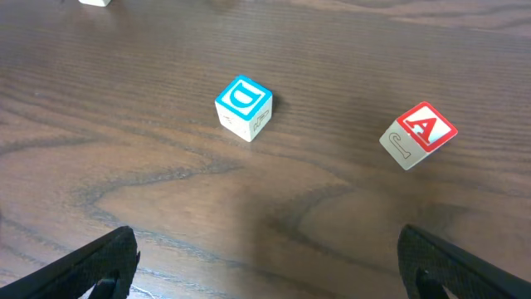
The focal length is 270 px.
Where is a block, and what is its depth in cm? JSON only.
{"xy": [421, 129], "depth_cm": 17.2}
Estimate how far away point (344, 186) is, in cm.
18.5
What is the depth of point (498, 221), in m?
0.17
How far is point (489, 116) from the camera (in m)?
0.21
